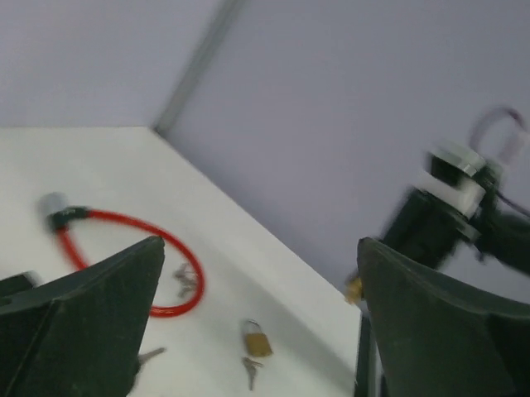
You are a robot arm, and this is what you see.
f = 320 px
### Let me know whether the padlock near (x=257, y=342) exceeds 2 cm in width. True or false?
True

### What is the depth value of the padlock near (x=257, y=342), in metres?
0.449 m

